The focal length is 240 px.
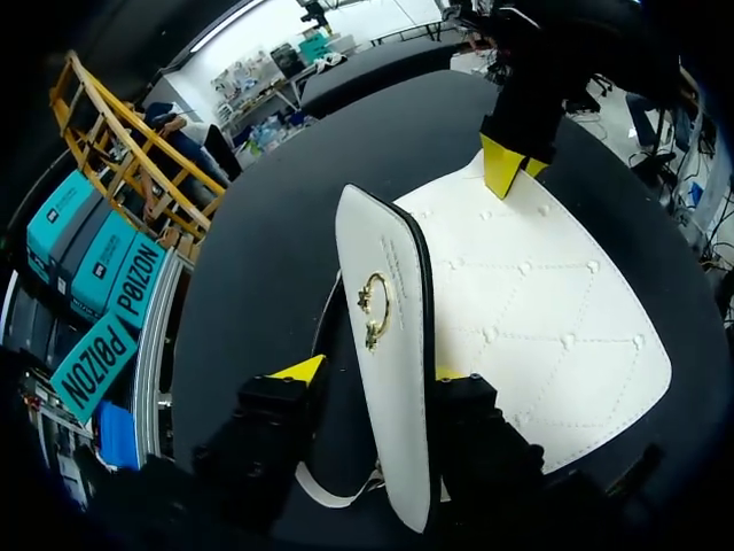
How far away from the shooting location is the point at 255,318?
0.255 m

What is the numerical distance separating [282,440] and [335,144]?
0.448 metres

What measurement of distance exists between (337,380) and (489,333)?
4.65 inches

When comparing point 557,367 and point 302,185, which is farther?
point 302,185

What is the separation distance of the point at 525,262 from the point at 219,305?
1.187ft

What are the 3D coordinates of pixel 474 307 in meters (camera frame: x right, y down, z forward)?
(0.063, 0.019, 0.131)

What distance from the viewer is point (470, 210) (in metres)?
0.159

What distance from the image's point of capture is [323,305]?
21.9 cm

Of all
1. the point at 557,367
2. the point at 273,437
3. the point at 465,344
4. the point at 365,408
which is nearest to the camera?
the point at 273,437

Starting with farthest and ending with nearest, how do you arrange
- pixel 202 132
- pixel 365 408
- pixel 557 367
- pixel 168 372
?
1. pixel 202 132
2. pixel 168 372
3. pixel 365 408
4. pixel 557 367

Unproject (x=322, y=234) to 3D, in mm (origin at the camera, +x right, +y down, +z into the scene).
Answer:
(-50, -45, 272)

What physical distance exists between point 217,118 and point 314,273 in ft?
16.849

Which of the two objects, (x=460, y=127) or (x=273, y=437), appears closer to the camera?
(x=273, y=437)

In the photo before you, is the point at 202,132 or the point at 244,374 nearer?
the point at 244,374

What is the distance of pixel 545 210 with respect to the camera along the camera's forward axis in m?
0.116

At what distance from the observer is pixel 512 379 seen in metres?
0.099

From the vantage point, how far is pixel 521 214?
0.130 metres

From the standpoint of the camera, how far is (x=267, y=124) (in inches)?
123.62

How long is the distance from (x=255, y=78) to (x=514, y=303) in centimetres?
503.0

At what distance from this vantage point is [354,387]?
167 millimetres

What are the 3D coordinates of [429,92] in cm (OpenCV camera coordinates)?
(12.6, -36.3, 37.4)

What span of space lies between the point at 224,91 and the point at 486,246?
5.243 meters

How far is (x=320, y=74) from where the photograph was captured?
4.305ft
